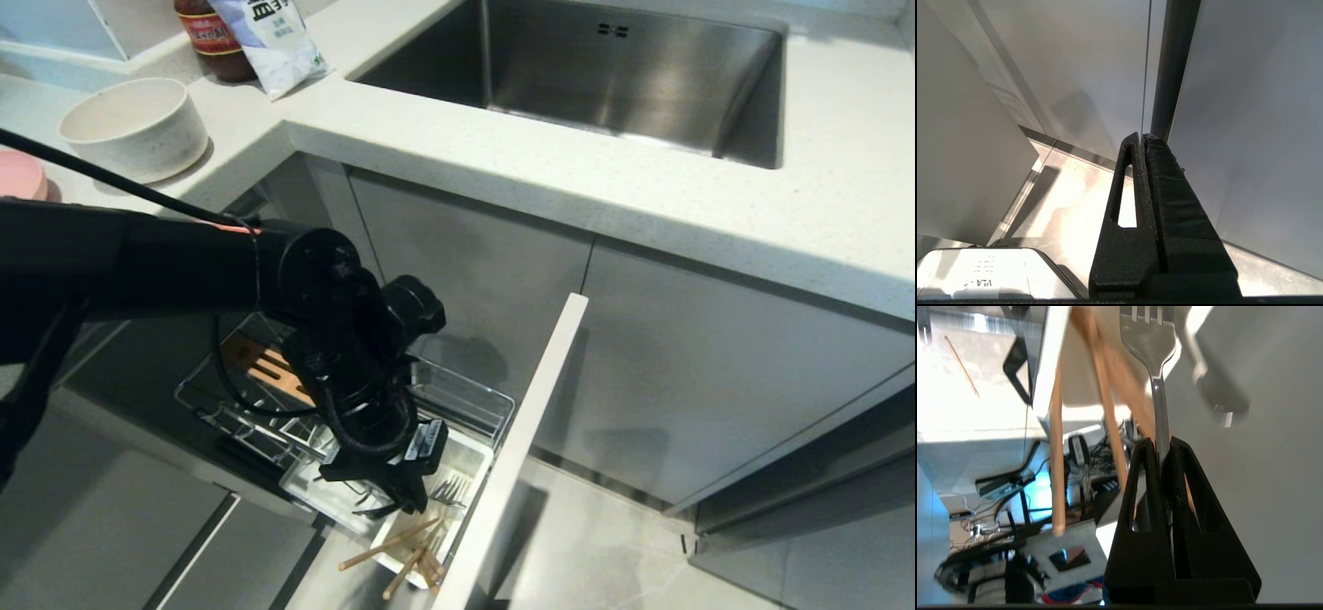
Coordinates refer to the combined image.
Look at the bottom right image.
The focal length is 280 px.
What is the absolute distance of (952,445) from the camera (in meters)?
1.07

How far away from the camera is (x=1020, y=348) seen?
21.56 inches

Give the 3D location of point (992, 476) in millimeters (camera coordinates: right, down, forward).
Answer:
(-601, 88, 1328)

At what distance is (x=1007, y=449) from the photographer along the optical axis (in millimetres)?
1172

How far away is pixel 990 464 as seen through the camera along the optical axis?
1.23 meters

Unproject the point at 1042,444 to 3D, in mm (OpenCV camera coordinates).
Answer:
(-335, -59, 1205)

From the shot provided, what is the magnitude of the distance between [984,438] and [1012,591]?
0.85 metres

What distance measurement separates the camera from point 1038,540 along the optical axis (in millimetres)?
362

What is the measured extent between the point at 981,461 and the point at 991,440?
6.36 inches

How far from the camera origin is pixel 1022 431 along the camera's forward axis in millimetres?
1095

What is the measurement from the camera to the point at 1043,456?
1.29m

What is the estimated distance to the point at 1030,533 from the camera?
1.189 feet

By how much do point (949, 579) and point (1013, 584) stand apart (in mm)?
90

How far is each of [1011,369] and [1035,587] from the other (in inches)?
16.75

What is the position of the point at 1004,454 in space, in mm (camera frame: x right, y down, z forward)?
(-490, -16, 1192)

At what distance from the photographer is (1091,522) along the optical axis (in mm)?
357

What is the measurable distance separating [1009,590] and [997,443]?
87.5 cm

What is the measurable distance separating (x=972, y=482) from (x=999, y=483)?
0.386ft
